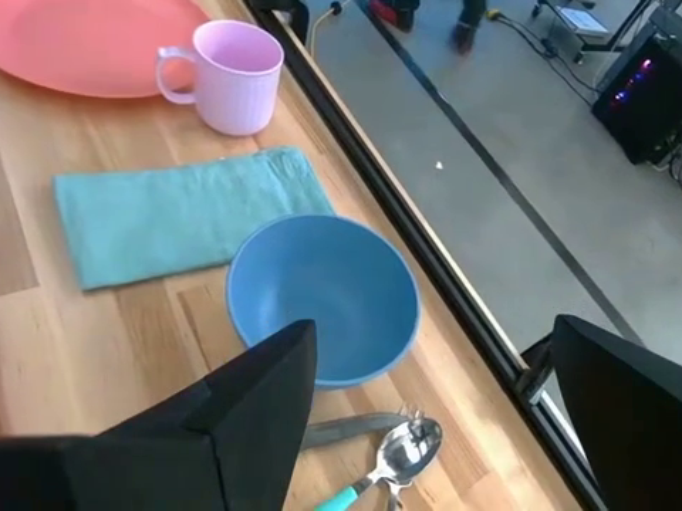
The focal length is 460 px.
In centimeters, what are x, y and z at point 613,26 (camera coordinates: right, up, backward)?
(194.2, 164.5, -307.7)

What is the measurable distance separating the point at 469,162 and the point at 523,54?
1292 millimetres

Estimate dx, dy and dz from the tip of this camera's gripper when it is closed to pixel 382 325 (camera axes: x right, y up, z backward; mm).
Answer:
(13, -41, -279)

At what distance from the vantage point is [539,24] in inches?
121.01

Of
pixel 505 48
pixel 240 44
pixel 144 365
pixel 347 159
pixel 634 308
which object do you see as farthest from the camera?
pixel 505 48

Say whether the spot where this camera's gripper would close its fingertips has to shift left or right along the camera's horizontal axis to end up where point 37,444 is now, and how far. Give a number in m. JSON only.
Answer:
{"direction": "left", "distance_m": 0.045}

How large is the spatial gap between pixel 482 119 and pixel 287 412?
2.402 meters

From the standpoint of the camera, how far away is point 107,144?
0.472 m

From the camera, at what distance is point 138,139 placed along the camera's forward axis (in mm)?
486

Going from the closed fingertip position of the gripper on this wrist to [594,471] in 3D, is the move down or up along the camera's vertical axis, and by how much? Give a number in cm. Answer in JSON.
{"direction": "down", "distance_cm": 2.3}

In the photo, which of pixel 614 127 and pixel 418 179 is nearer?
pixel 418 179

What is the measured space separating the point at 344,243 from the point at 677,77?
2652 millimetres

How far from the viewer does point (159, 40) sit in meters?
0.578

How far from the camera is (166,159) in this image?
48.0 cm

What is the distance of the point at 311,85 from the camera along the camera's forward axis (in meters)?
0.592

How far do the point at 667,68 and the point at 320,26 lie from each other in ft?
5.968

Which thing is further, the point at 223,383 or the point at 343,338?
the point at 343,338

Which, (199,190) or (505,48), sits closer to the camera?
(199,190)

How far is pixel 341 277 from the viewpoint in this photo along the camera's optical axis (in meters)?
0.414

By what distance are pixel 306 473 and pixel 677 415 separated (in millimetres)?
326

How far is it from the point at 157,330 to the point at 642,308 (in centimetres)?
200.4

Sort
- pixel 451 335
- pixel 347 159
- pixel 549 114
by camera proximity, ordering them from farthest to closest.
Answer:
pixel 549 114 → pixel 347 159 → pixel 451 335

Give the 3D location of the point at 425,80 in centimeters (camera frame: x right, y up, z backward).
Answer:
(43.7, 90.1, -232.8)

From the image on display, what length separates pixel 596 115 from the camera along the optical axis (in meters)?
2.617

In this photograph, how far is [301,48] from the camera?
644 mm

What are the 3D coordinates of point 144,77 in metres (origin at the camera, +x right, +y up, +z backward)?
(-0.216, 0.198, -0.535)

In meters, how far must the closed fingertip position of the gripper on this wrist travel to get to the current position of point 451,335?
0.354
